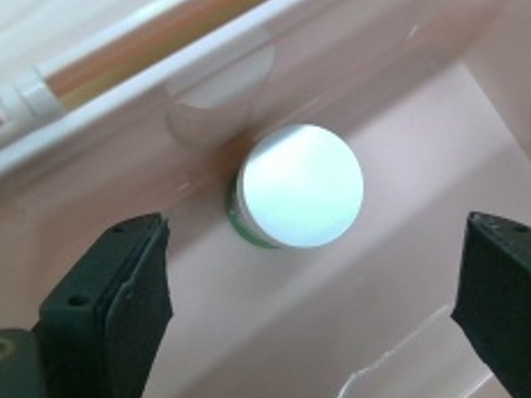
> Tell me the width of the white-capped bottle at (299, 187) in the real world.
Approximately 4.2 cm.
